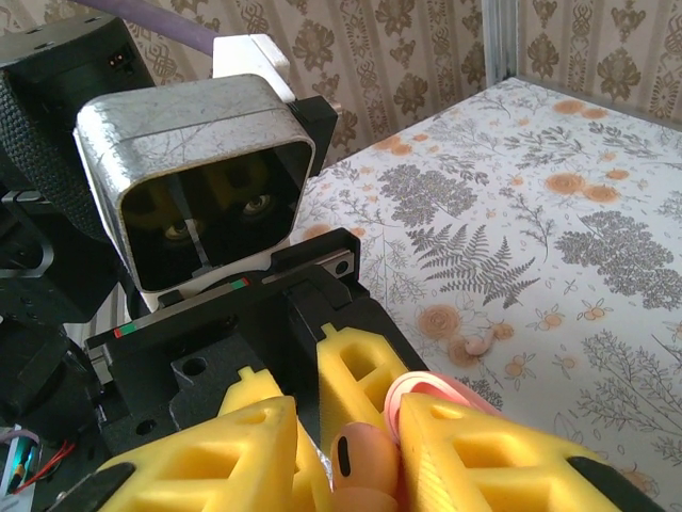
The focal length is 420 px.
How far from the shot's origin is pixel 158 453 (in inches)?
2.60

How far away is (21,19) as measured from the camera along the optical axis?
47.7 cm

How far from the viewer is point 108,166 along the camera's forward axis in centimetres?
7.1

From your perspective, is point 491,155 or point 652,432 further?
point 491,155

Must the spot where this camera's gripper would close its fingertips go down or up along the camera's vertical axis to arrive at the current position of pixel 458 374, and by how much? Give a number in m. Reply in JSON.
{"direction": "down", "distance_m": 0.065}

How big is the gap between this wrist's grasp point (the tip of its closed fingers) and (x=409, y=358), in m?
0.035

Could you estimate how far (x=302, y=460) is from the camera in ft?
0.328

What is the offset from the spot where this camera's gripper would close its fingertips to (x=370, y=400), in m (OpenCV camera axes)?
(0.006, 0.004, 0.020)

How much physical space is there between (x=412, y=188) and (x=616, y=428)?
0.359m

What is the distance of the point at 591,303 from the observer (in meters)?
0.364

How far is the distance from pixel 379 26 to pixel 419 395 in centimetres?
68.6

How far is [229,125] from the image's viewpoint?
8.1 cm

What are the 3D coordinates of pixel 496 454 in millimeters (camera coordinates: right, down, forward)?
(26, 35, 72)

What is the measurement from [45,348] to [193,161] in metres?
0.382

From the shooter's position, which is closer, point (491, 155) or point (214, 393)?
point (214, 393)

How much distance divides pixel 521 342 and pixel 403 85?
523 millimetres

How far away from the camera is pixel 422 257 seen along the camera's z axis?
0.464 m

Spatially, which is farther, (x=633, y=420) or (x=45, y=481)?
(x=45, y=481)

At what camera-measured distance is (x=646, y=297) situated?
1.162ft

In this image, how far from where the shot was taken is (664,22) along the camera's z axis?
0.496m

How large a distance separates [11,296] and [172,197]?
0.578 ft

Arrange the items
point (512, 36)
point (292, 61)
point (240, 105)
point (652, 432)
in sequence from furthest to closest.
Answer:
point (512, 36), point (292, 61), point (652, 432), point (240, 105)

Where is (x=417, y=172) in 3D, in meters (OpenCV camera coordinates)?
(0.103, -0.117, 0.586)

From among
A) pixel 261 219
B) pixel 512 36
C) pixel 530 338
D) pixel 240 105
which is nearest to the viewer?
pixel 240 105

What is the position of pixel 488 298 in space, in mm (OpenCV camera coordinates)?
(139, 41, 399)

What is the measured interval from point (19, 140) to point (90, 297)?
10.0 cm

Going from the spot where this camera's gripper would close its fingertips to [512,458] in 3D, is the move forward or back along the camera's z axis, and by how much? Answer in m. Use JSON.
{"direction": "back", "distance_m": 0.024}
